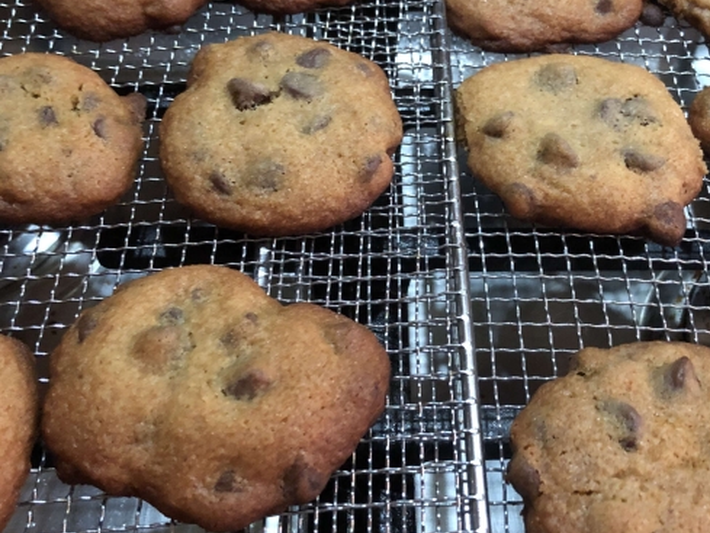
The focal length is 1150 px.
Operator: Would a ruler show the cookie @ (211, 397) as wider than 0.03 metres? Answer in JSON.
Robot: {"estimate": true}
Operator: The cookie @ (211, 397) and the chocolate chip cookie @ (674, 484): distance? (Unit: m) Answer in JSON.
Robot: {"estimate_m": 0.100}
